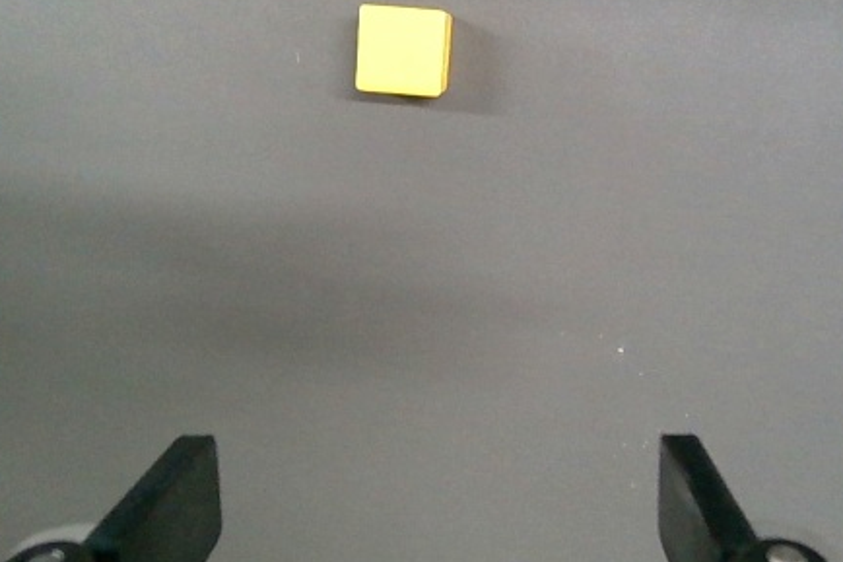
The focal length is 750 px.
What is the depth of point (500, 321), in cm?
51.6
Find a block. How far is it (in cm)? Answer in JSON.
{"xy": [406, 51], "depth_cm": 43.8}
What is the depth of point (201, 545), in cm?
14.4
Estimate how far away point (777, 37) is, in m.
0.473
